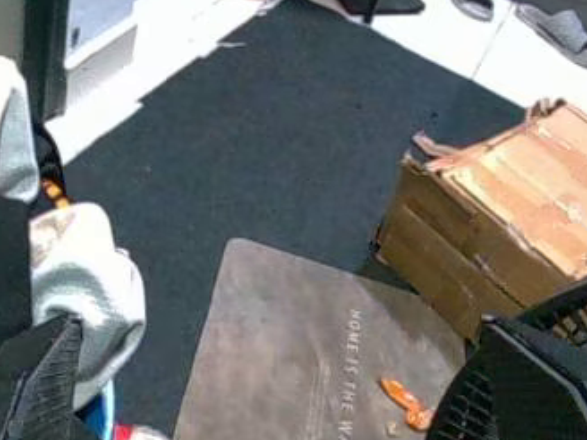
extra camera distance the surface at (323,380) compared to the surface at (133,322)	27.0 inches
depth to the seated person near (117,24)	not in the image
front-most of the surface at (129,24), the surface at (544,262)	the surface at (544,262)
